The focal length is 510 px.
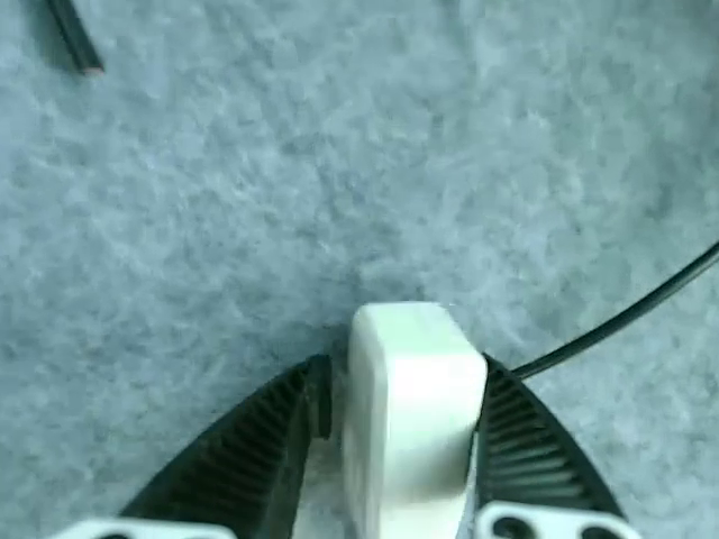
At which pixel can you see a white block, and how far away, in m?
(410,416), 0.094 m

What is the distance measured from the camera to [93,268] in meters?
0.108

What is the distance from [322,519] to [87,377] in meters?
0.064

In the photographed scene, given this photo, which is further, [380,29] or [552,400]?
[552,400]

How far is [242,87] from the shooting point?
10.7 cm

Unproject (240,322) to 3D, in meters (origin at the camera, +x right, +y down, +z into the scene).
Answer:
(-0.030, 0.012, 0.115)

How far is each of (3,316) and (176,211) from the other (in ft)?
0.137

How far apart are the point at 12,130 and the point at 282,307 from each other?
0.212 feet

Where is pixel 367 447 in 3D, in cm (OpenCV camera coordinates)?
(-0.1, 3.5, 10.0)

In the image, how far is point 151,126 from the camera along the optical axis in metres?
0.106

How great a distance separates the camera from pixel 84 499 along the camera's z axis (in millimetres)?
114

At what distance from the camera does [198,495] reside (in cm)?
7.9

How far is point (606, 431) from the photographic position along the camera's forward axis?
0.449ft

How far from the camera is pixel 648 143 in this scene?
12.7 centimetres

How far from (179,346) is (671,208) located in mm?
125

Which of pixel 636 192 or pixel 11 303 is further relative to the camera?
pixel 636 192

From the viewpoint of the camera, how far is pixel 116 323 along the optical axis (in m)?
0.110

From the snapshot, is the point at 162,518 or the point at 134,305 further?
the point at 134,305
